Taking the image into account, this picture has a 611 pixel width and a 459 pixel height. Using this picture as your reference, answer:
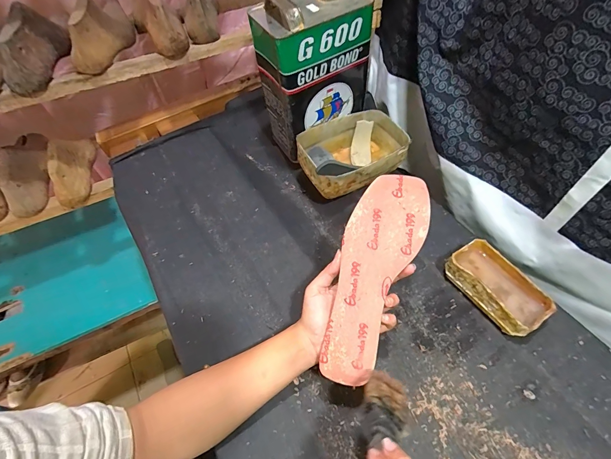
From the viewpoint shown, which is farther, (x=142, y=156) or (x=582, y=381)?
(x=142, y=156)

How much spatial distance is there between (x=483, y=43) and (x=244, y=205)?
490mm

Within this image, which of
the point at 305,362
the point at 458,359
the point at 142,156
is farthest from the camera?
the point at 142,156

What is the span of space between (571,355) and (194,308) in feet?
1.628

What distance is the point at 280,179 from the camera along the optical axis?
63.9cm

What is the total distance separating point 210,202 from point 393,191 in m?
0.337

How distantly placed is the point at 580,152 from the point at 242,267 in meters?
0.534

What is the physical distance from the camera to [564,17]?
1.345 ft

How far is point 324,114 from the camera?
21.88 inches

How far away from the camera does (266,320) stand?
0.447m

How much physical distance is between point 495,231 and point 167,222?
2.061 ft

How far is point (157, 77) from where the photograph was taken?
0.889 m

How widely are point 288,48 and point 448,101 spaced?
35.4 cm

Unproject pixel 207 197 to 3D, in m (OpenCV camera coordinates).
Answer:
(-0.177, -0.059, 0.574)

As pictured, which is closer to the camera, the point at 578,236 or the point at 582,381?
the point at 582,381

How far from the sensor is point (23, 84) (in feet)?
1.477

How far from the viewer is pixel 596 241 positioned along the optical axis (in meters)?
0.512

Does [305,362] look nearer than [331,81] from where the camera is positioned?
Yes

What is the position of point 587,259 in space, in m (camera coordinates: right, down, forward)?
(0.478, 0.050, 0.538)

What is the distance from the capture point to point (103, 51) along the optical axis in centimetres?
48.6

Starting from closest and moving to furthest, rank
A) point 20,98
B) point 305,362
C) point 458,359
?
point 305,362 < point 458,359 < point 20,98

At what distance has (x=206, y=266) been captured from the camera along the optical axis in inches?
19.53

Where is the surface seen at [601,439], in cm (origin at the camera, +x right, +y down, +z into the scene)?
(32.9, 23.4, 35.3)
